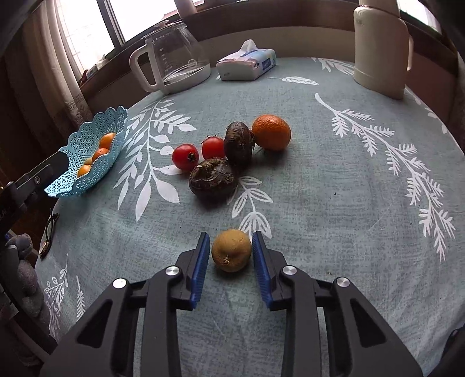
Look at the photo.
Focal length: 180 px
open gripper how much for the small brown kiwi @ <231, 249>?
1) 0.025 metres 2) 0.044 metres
1)
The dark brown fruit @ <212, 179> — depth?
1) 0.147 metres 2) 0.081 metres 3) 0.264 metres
1)
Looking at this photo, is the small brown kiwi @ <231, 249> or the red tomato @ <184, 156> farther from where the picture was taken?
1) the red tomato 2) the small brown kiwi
1)
